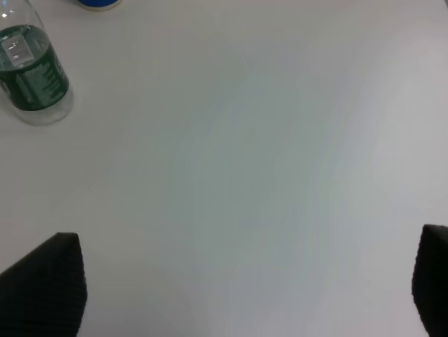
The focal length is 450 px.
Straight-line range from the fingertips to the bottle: 33.3 cm.
